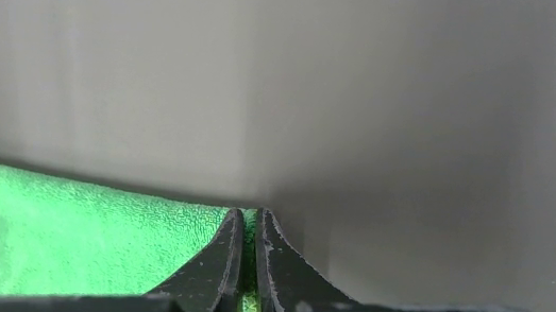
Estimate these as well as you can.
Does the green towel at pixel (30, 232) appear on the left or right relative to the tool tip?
left
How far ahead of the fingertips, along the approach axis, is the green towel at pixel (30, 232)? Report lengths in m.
0.044
